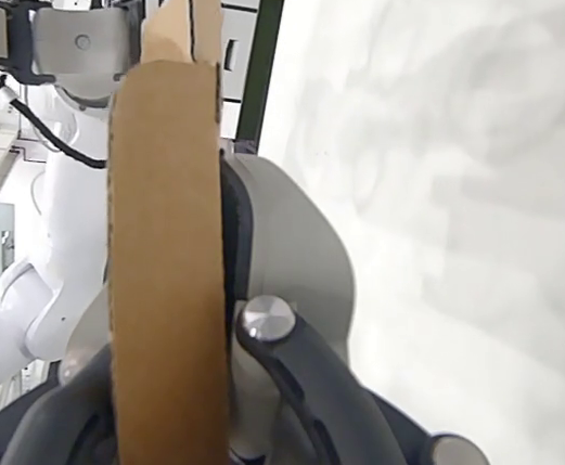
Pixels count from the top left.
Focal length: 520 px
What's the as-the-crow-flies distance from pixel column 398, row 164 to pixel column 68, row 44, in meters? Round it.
0.23 meters.

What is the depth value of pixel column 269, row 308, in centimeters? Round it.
9 centimeters.

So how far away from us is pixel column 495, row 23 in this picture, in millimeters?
273 millimeters.

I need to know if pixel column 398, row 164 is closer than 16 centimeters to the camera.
No.

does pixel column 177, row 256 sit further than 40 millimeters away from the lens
Yes.

